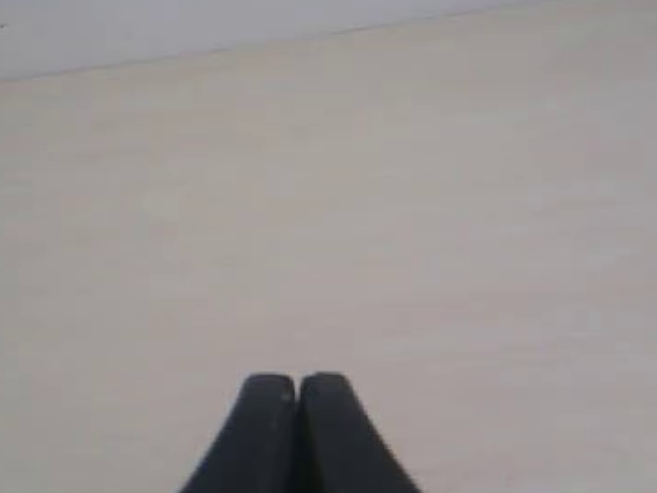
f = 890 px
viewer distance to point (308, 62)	64cm
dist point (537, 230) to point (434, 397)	13cm
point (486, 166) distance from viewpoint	51cm
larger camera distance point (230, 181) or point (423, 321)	point (230, 181)
